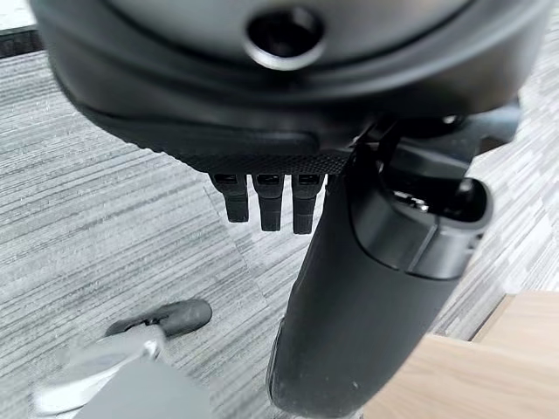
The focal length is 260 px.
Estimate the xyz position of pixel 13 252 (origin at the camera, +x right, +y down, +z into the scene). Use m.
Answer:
(-0.503, 0.060, 0.473)

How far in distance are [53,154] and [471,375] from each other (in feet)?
2.758

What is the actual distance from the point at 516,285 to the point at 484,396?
987 mm

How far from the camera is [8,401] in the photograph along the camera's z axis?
44.0 centimetres

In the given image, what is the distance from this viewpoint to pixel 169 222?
58.9 centimetres

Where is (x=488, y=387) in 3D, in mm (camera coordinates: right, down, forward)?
(291, 248, 390)

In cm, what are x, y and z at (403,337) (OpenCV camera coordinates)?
(2.9, 3.1, 6.9)

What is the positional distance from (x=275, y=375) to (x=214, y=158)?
0.264ft

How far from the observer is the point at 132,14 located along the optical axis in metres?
0.039

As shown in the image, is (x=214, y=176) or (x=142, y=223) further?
(x=142, y=223)

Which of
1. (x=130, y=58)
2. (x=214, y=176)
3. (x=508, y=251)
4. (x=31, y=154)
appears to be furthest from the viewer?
(x=508, y=251)

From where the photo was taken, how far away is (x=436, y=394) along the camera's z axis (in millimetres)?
472

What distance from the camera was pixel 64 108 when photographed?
0.536 m

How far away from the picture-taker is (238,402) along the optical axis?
594mm

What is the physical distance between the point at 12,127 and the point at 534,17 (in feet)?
2.447

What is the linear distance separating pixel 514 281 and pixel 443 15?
1.455 meters

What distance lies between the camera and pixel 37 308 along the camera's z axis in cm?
47.7

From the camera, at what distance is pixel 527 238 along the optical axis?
1.226 metres

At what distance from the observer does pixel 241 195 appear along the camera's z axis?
149 millimetres

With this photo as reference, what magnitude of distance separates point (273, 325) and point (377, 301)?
0.642 meters

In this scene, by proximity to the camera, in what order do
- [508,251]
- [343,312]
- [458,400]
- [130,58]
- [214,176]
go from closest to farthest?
[130,58] → [343,312] → [214,176] → [458,400] → [508,251]

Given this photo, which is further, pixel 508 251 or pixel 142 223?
pixel 508 251

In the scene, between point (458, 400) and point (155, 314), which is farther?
point (155, 314)
